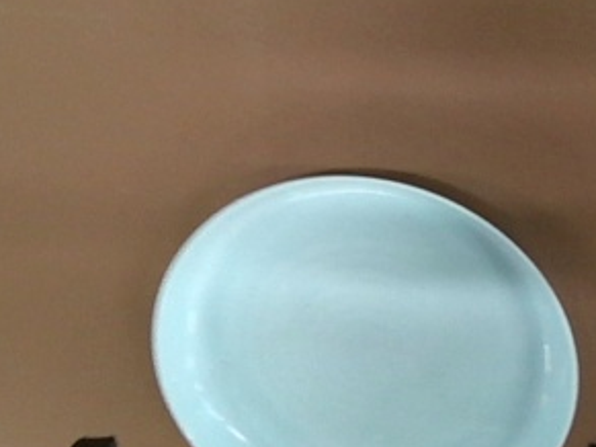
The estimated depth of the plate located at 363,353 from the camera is 36.4 centimeters.
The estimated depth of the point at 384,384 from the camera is 36.8 centimeters.
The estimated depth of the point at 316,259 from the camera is 35.0 centimeters.
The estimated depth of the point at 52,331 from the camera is 41.1 centimeters.
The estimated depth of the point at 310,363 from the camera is 37.5 centimeters.
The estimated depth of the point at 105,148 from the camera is 36.0 centimeters.
